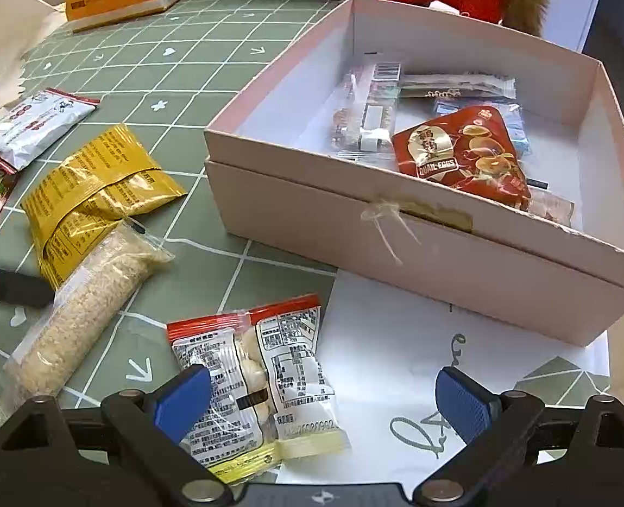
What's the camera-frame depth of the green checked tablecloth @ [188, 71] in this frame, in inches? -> 13.0 inches
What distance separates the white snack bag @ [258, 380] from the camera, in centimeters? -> 14.1 centimeters
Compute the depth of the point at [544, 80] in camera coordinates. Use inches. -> 9.7 inches
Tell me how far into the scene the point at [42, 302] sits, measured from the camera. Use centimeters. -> 14.4 centimeters
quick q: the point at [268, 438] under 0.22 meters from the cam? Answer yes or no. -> yes
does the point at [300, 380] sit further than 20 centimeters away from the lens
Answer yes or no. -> no
